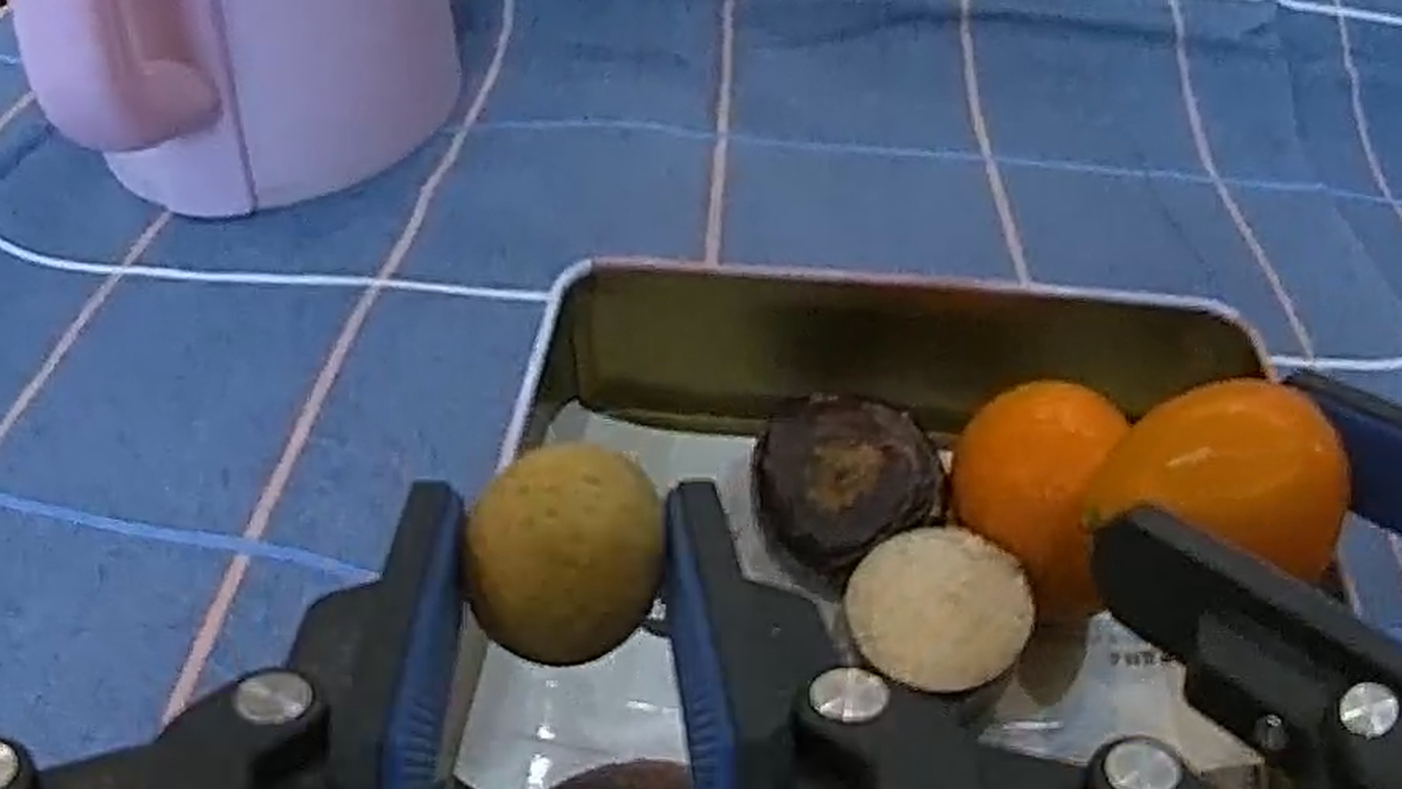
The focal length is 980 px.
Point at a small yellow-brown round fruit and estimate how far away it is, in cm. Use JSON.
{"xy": [563, 573], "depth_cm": 10.4}
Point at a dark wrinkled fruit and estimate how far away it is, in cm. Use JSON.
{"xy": [849, 485], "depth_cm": 17.3}
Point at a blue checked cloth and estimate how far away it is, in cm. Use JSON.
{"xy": [113, 421], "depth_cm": 22.7}
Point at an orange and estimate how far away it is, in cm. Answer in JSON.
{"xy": [1229, 477], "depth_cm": 10.2}
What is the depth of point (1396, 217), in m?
0.261
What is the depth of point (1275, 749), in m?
0.074
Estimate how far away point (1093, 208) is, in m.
0.274
